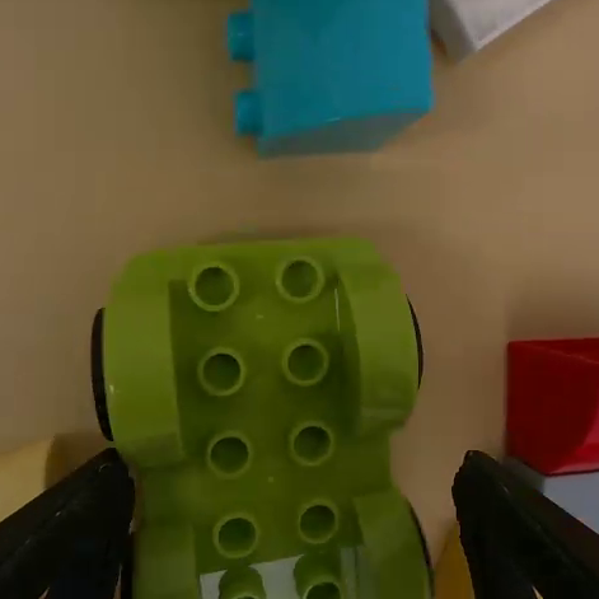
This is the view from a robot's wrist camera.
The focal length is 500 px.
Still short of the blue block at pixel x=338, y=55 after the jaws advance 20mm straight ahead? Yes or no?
Yes

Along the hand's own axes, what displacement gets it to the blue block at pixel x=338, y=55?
Right 0.9cm / up 7.3cm / forward 3.2cm

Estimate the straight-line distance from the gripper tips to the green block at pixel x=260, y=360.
2.5cm

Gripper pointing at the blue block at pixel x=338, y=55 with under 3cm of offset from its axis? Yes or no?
No

